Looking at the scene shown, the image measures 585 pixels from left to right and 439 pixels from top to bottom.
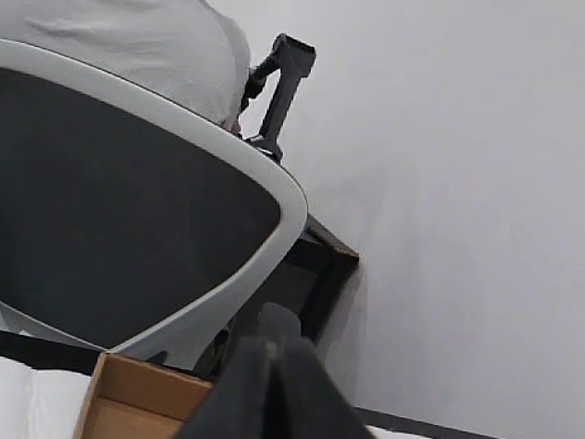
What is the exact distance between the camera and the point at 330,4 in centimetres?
220.3

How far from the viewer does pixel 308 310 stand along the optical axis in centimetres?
168.6

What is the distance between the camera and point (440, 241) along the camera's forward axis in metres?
1.370

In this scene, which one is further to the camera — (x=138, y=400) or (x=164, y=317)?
(x=164, y=317)

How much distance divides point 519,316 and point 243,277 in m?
0.567

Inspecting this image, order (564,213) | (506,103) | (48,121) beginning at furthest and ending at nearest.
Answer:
(506,103)
(564,213)
(48,121)

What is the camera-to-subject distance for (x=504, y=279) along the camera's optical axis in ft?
3.878

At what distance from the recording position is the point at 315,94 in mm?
2137

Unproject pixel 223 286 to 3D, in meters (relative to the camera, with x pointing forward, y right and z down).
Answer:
(0.821, -0.090, 0.088)

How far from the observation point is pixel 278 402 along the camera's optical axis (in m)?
0.103

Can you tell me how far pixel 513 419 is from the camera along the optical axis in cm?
109.2

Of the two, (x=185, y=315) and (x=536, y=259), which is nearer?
(x=185, y=315)

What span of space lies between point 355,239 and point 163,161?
3.289ft

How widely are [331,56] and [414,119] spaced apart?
0.622 metres

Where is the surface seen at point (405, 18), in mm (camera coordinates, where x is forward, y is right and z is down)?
(1735, 309, -552)

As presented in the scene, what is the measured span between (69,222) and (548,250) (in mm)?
795

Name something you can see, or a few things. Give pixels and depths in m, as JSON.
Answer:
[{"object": "box", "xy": [135, 424], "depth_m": 0.524}]

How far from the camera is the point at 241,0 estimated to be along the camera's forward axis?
313.6 centimetres
